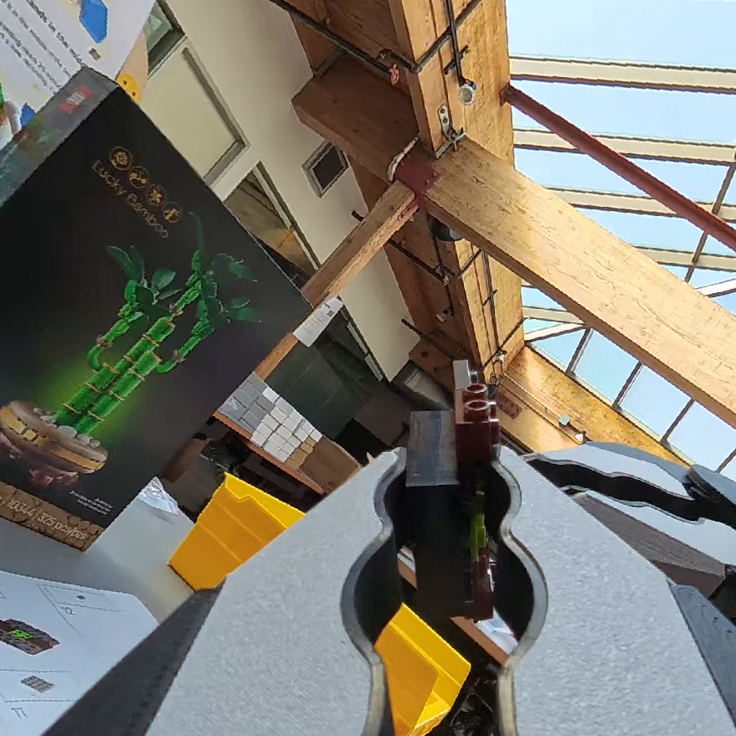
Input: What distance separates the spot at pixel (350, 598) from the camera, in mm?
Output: Around 89 mm.
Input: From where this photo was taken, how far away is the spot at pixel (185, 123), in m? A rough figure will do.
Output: Around 5.62 m.
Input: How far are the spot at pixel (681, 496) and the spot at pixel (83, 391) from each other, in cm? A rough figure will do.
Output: Around 41 cm.
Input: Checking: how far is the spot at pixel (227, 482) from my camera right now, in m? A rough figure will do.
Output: Around 0.66 m.
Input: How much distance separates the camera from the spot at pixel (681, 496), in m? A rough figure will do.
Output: Around 0.20 m.
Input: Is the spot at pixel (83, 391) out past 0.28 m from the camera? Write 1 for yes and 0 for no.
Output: 1
